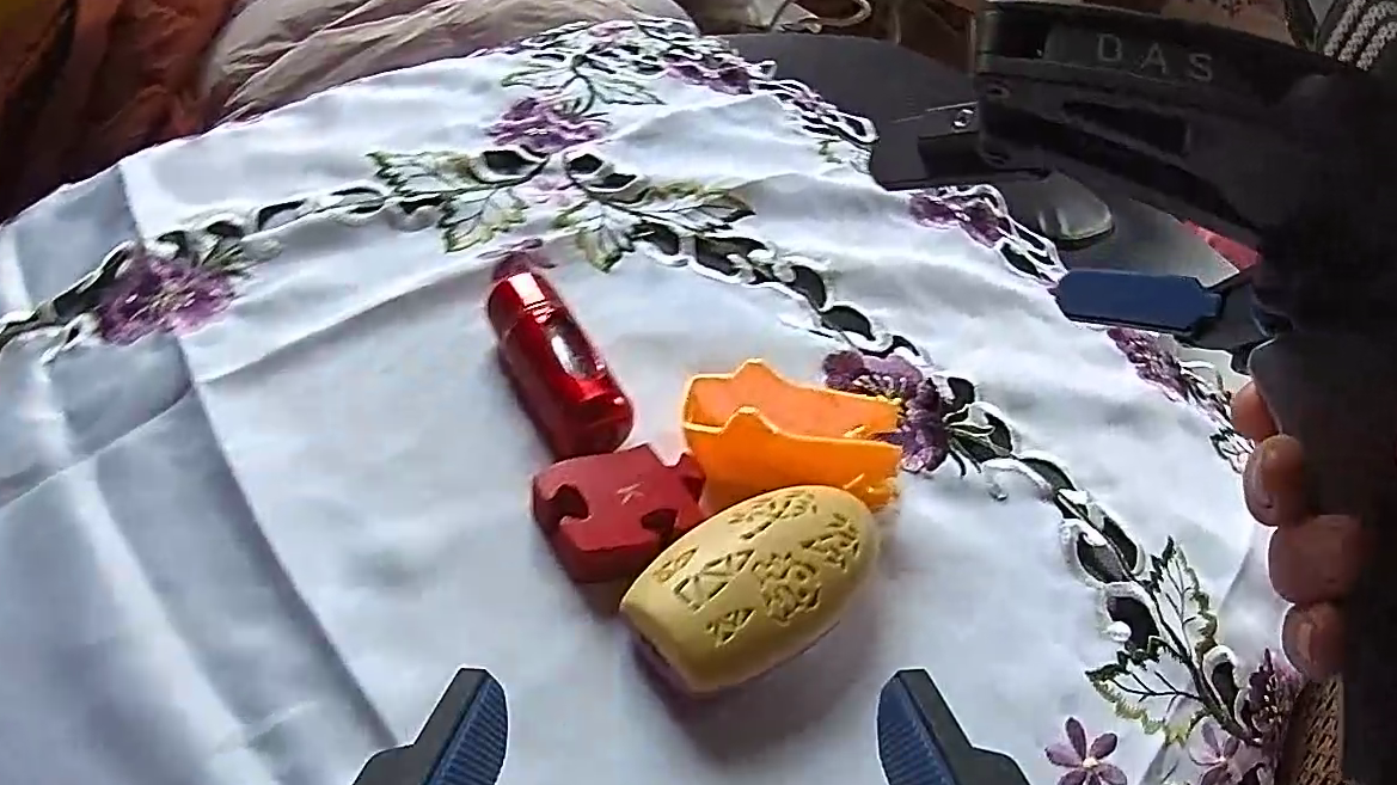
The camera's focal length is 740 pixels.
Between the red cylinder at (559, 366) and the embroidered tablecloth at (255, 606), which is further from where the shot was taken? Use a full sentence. Between the embroidered tablecloth at (255, 606) and the red cylinder at (559, 366), the object deeper in the scene is the red cylinder.
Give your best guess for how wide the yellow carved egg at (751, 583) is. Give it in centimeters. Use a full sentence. A gripper closing on the yellow carved egg at (751, 583) needs an opening of about 4.1cm.
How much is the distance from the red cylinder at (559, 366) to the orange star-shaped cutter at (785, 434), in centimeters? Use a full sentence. distance from the red cylinder at (559, 366) to the orange star-shaped cutter at (785, 434) is roughly 7.0cm
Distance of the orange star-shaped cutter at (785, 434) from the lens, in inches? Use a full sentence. The range from the camera to the orange star-shaped cutter at (785, 434) is 8.3in.
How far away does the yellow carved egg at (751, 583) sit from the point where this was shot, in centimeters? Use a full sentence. The yellow carved egg at (751, 583) sits 17.4cm from the camera.
